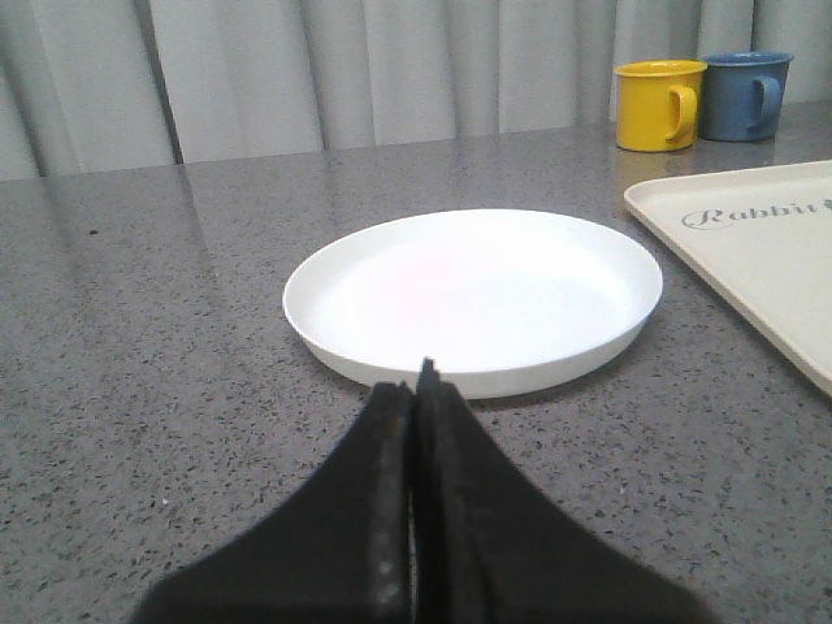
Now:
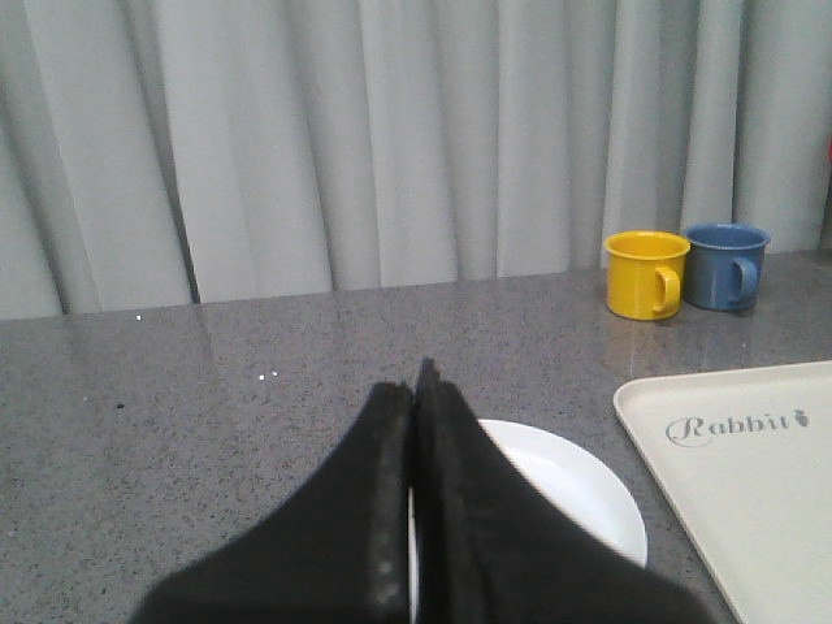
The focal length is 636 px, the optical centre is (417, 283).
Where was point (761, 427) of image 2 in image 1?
[786, 212]
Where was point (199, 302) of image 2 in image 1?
[182, 162]
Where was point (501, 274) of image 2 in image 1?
[503, 129]
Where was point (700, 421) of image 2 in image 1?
[718, 212]
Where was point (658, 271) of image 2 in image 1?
[673, 89]
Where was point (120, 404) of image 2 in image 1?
[95, 235]
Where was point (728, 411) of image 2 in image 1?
[750, 203]
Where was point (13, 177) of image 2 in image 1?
out of view
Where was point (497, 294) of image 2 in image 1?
[498, 145]
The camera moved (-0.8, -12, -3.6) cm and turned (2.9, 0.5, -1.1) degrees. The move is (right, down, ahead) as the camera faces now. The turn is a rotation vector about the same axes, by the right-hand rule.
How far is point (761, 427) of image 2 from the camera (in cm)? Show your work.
Same point in image 1: (786, 212)
Lens distortion: small
Without the rotation = (786, 212) rotated by (-2.9, -0.5, 1.1) degrees = (778, 252)
Parallax in y = 252 - 427 = -175 px
Pixels from centre = 252 - 283 = -31 px
Depth = (focal length · move down - pixels from centre · move ahead) / parallax = (636 · (-12) - (-31) · (-3.6)) / (-175) = (-7632 - 111.6) / (-175) = -7743.6 / (-175) = 44.2 cm
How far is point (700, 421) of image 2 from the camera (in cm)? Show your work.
Same point in image 1: (718, 212)
Lens distortion: small
Without the rotation = (718, 212) rotated by (-2.9, -0.5, 1.1) degrees = (711, 250)
Parallax in y = 250 - 421 = -171 px
Pixels from centre = 250 - 283 = -33 px
Depth = (focal length · move down - pixels from centre · move ahead) / parallax = (636 · (-12) - (-33) · (-3.6)) / (-171) = (-7632 - 118.8) / (-171) = -7750.8 / (-171) = 45.3 cm
